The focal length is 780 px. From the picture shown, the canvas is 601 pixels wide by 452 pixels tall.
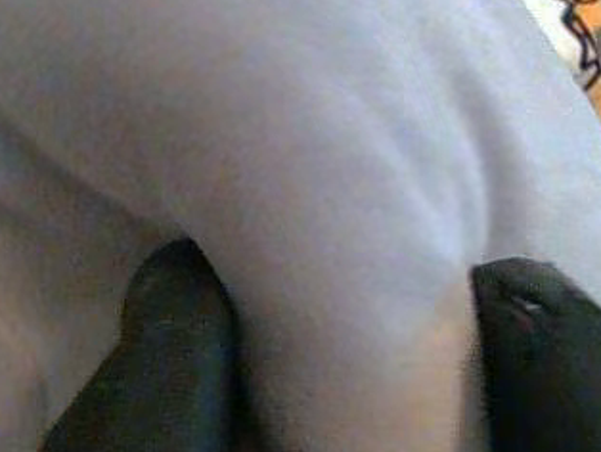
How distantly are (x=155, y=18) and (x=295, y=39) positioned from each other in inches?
0.55

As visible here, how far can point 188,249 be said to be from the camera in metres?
0.086

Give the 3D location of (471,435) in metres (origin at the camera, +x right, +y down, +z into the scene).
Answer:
(0.017, 0.020, 0.077)

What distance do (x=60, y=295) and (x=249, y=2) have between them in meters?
0.046

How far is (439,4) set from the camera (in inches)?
4.07

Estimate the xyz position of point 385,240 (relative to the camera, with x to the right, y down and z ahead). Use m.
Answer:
(0.009, 0.001, 0.079)

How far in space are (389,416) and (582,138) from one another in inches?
2.74

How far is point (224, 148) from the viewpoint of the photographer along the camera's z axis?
7.8 cm

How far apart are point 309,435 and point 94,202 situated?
3.6cm

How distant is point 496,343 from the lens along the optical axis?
80mm

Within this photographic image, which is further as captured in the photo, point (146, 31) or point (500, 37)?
point (500, 37)

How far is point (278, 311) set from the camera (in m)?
0.077

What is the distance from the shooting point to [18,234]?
3.84 inches

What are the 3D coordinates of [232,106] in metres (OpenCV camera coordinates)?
(-0.007, -0.012, 0.077)

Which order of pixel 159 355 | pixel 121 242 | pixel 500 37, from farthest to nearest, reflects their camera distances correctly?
1. pixel 500 37
2. pixel 121 242
3. pixel 159 355

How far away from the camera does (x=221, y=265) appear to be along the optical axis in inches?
3.20

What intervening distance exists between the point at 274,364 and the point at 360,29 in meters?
0.037

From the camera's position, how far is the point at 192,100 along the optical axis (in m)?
0.078

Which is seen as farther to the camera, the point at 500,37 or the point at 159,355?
the point at 500,37

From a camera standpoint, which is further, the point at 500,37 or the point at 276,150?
the point at 500,37

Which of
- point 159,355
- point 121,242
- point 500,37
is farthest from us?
point 500,37

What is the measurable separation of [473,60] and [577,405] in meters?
0.053

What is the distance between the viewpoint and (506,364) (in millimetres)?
78
